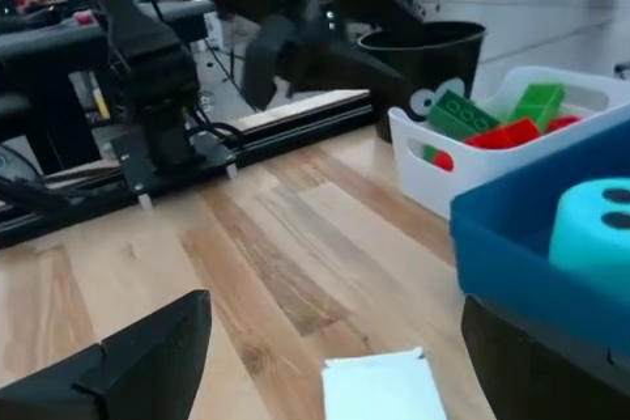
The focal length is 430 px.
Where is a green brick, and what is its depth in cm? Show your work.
Position in the image: (540, 102)
Edges: (521, 99), (559, 109)
Size in the image = sqrt((559 - 521)^2 + (109 - 99)^2) = 39 px
Physical size: about 3.6 cm
Depth = focal length * physical size / size in the image = 430 * 3.6 / 39 = 39.7 cm
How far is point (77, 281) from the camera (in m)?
0.383
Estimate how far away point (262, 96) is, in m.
0.276
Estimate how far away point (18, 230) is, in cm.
44.9
